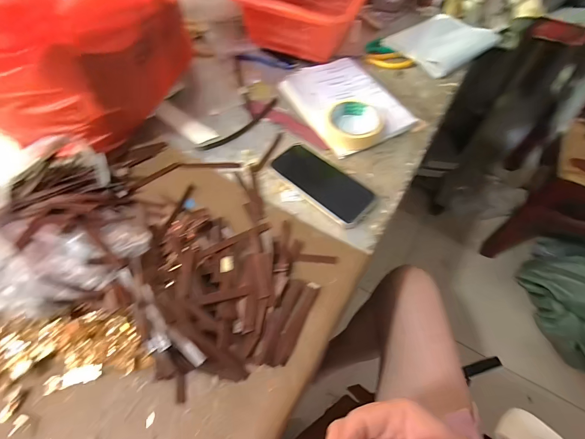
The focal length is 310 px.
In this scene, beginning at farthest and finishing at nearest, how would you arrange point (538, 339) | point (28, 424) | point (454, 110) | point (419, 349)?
1. point (454, 110)
2. point (538, 339)
3. point (419, 349)
4. point (28, 424)

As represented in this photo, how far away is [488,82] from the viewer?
1.11 m

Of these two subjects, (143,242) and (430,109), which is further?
(430,109)

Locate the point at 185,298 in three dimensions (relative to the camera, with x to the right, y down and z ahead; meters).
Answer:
(-0.114, 0.084, 0.333)

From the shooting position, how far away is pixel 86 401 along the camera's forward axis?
1.003 ft

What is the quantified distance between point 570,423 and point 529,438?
76.8 centimetres

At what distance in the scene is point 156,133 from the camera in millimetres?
516

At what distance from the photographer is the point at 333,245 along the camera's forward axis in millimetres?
409

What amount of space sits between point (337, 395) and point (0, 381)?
53.5cm

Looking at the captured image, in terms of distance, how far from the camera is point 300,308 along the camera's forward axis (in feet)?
1.17

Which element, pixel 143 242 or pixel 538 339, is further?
pixel 538 339

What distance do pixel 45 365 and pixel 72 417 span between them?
6.5 cm

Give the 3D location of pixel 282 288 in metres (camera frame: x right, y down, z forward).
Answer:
(-0.012, 0.080, 0.361)

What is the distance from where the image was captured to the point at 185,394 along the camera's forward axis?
311mm

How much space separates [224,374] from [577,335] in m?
1.19

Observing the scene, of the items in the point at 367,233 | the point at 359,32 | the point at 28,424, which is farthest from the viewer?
the point at 359,32

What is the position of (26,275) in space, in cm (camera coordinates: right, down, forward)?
(-25.0, 5.2, 29.4)

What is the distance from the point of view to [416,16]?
74.4cm

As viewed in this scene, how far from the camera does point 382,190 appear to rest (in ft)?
1.49

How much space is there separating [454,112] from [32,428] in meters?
1.50

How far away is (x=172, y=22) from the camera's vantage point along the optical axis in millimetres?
473

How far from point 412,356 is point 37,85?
2.199ft
